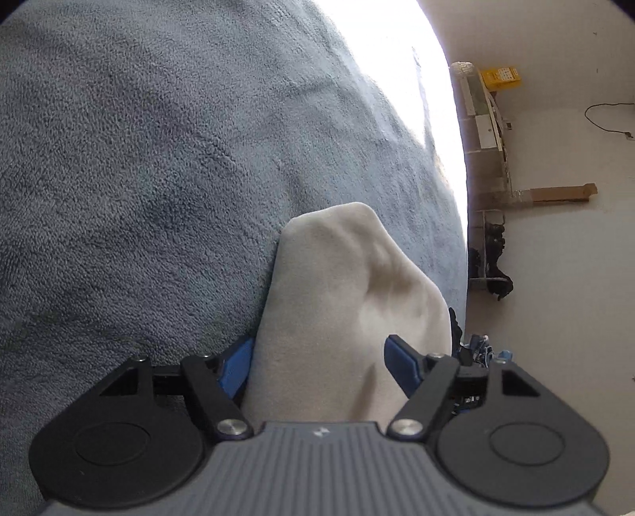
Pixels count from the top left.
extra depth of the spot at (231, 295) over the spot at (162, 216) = 30mm
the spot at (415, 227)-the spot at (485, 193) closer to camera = The spot at (415, 227)
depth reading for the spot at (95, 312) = 88mm
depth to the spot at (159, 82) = 111mm
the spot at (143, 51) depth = 100mm
